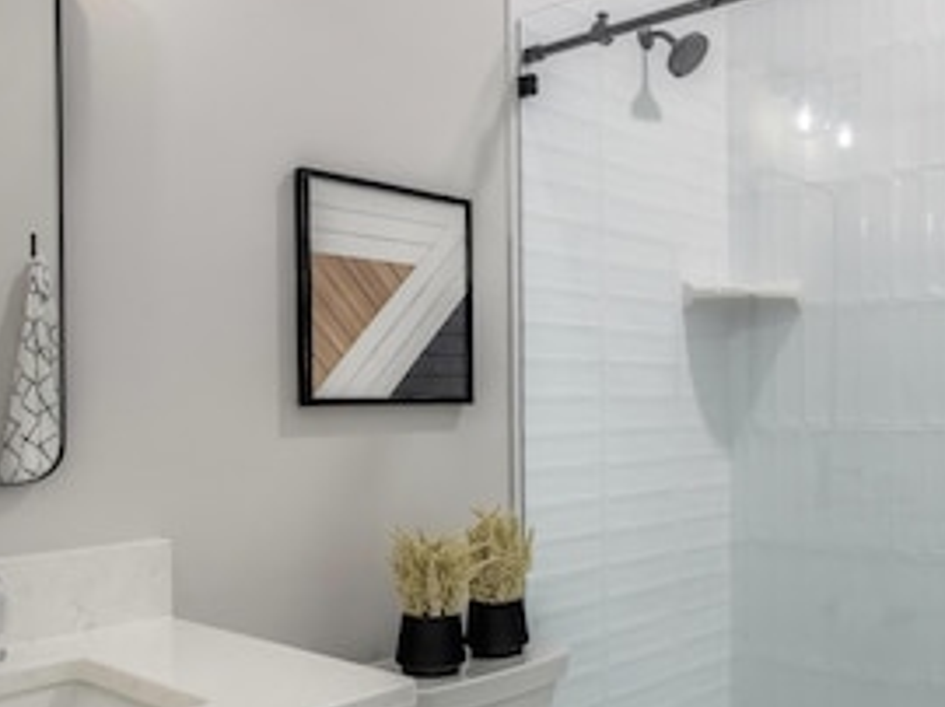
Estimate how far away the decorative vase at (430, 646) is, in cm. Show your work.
Edges: (394, 650), (466, 650)
Physical size ~ 11.2 cm
Size in pixels = 466 - 394 = 72 px
Focal length ~ 1070 px
Depth = focal length * physical size / size in pixels = 1070 * 11.2 / 72 = 166.4 cm
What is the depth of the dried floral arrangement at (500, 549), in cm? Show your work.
Edges: (500, 506), (500, 603)
Physical size ~ 16.0 cm
Size in pixels = 603 - 506 = 97 px
Depth = focal length * physical size / size in pixels = 1070 * 16.0 / 97 = 176.5 cm
